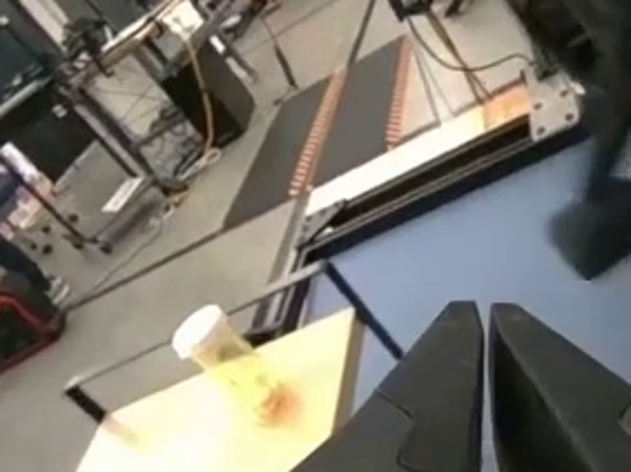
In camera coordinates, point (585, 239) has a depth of 28.0 cm.
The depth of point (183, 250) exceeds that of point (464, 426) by 351.8 cm.
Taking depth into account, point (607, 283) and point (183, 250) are 319.1 cm apart.
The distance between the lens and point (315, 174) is 327.2 cm.
